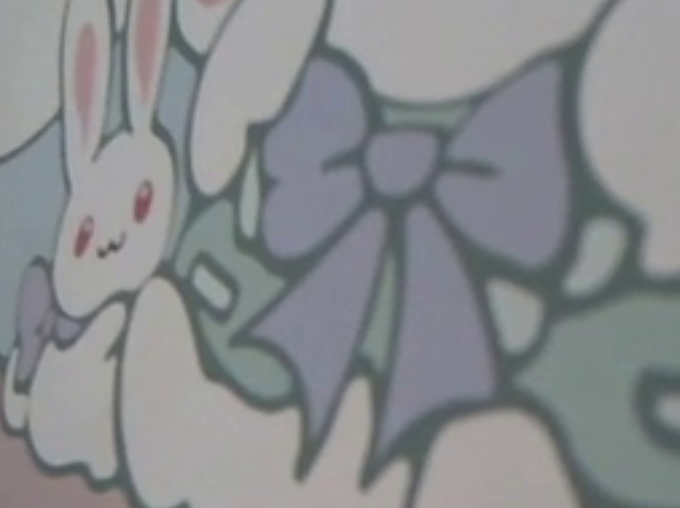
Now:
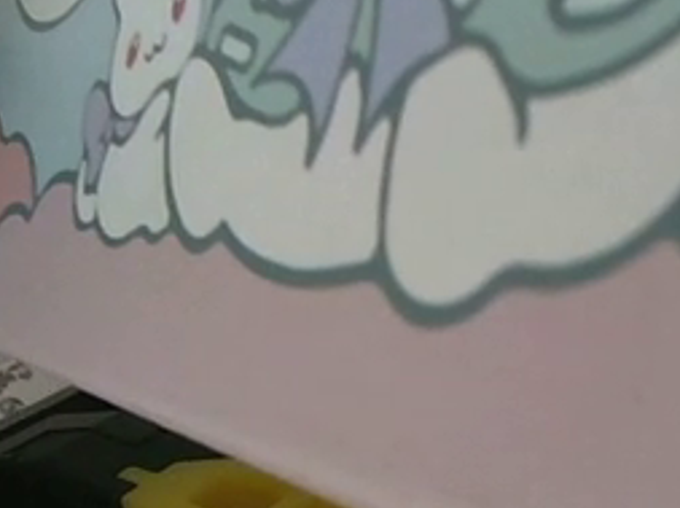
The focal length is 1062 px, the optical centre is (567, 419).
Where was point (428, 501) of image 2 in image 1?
moved
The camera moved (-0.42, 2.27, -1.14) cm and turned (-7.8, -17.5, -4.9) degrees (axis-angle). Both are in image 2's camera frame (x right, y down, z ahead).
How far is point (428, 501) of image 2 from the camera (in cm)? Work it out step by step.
Same point in image 1: it moved, so can't triangulate
Depth ≈ 6.7 cm
